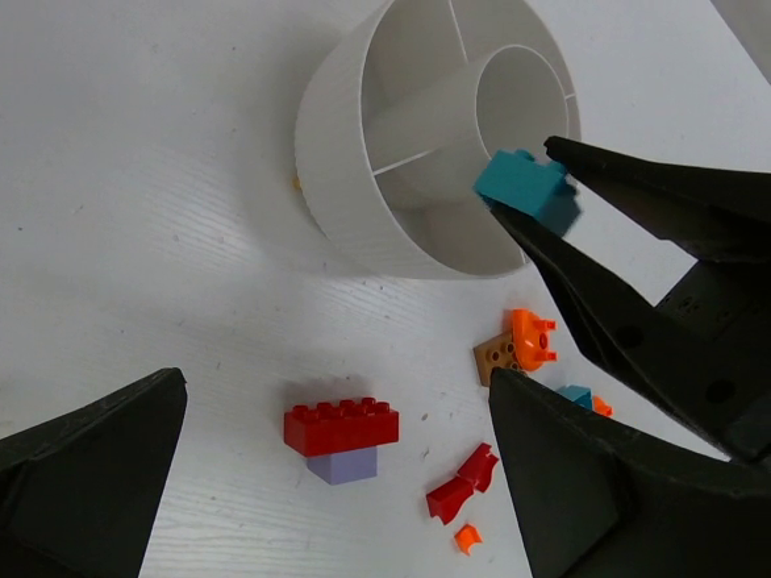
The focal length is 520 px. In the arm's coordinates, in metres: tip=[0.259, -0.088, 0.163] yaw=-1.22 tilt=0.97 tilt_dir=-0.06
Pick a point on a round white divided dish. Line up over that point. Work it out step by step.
Round white divided dish: at (407, 112)
Where the gripper would land: (200, 346)
Gap right in the image ≈ 0.088 m
Gap up in the image ≈ 0.120 m
Image right, in the arm's axes = (cos(yaw), sin(yaw)) = (cos(-1.22), sin(-1.22)) = (0.344, -0.939)
Image up, in the arm's axes = (-sin(yaw), cos(yaw)) = (0.939, 0.344)
Move = gap right · image right + gap up · image up = 0.088 · (0.344, -0.939) + 0.120 · (0.939, 0.344) = (0.143, -0.041) m
Target = tip + move = (0.259, -0.088) + (0.143, -0.041) = (0.402, -0.129) m
Distance to move = √(0.143² + (-0.041)²) = 0.149 m
Lined up already (within 0.02 m)? 0.149 ≥ 0.02, so no
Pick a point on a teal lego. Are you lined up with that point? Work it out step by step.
Teal lego: at (532, 187)
Where the gripper would land: (200, 346)
Gap right in the image ≈ 0.087 m
Gap up in the image ≈ 0.066 m
Image right, in the arm's axes = (cos(yaw), sin(yaw)) = (cos(-1.22), sin(-1.22)) = (0.344, -0.939)
Image up, in the arm's axes = (-sin(yaw), cos(yaw)) = (0.939, 0.344)
Move = gap right · image right + gap up · image up = 0.087 · (0.344, -0.939) + 0.066 · (0.939, 0.344) = (0.092, -0.059) m
Target = tip + move = (0.259, -0.088) + (0.092, -0.059) = (0.351, -0.147) m
Distance to move = √(0.092² + (-0.059)²) = 0.109 m
Lined up (within 0.02 m)? 0.109 ≥ 0.02, so no
